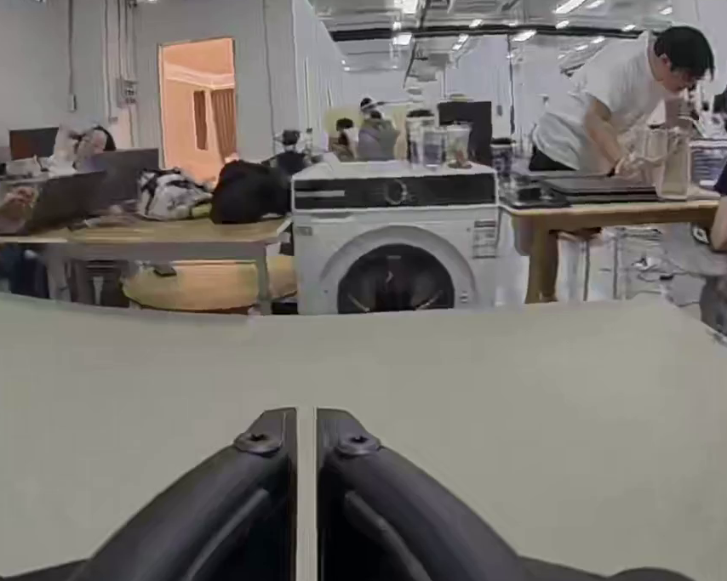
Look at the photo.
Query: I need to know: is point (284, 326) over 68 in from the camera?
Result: no
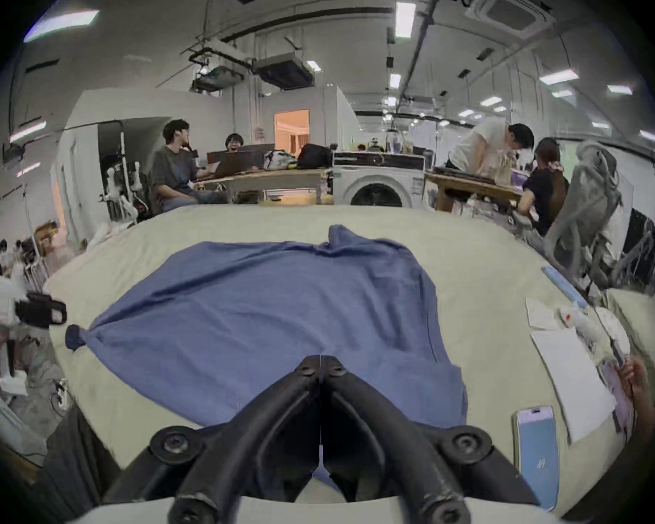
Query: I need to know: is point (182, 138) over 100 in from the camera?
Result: no
